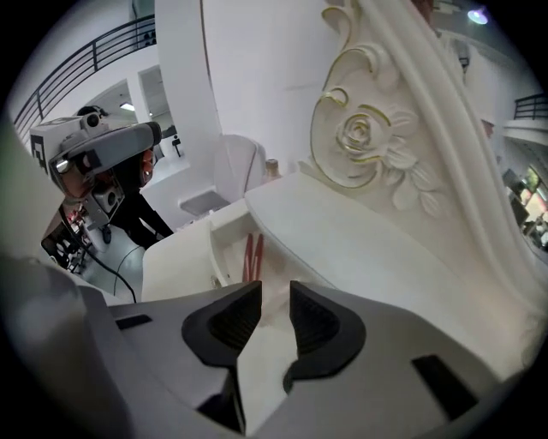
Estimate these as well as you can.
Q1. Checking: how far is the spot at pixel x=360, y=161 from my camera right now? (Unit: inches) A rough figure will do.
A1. 5 inches

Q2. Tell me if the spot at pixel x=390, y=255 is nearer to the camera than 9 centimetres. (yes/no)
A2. no

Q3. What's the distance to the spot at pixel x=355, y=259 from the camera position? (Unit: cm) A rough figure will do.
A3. 12 centimetres

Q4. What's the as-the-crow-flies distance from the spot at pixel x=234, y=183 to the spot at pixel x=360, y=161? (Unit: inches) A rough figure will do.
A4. 26 inches

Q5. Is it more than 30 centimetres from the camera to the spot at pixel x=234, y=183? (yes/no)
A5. yes

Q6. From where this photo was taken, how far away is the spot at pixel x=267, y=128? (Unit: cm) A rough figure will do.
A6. 33 centimetres

